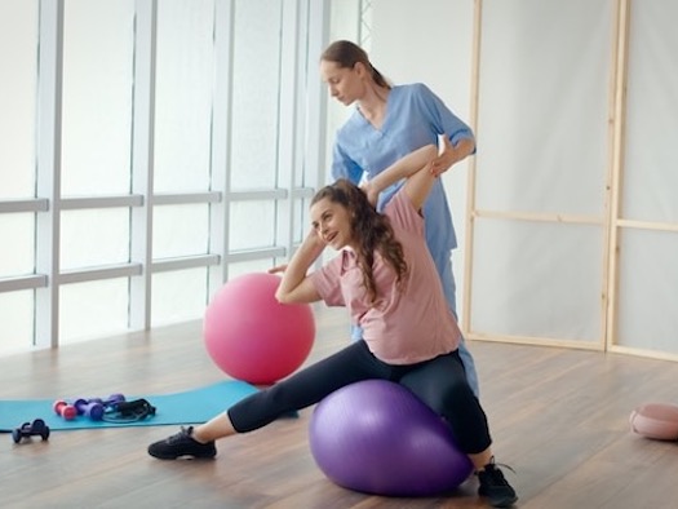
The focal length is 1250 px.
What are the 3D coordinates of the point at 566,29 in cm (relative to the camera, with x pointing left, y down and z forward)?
(-121, -120, 661)

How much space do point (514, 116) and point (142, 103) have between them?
6.71 feet

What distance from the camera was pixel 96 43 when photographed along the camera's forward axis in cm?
667

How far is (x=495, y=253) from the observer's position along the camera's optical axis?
22.6 feet

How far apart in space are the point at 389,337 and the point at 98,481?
104 centimetres

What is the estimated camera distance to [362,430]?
3.71 meters

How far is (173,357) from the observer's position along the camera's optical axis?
617 centimetres

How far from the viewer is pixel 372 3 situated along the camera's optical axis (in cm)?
730

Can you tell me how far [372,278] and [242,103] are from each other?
4.33m

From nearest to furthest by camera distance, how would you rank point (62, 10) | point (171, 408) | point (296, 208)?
point (171, 408), point (62, 10), point (296, 208)

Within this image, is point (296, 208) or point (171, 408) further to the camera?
point (296, 208)

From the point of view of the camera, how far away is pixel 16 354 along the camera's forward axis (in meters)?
6.03

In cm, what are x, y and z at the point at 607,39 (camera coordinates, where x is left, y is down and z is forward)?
(-141, -113, 652)

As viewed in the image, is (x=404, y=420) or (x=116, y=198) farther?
(x=116, y=198)

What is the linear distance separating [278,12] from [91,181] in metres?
2.00

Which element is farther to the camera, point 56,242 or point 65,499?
point 56,242

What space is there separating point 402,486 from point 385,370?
1.17 ft

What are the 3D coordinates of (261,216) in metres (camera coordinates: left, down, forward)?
(0.51, -0.25, 8.22)

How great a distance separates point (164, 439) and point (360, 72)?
1.43 meters

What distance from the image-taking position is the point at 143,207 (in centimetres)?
697

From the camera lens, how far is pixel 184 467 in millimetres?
4132

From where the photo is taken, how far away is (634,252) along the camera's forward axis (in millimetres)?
6548

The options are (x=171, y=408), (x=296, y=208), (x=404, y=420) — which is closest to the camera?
(x=404, y=420)
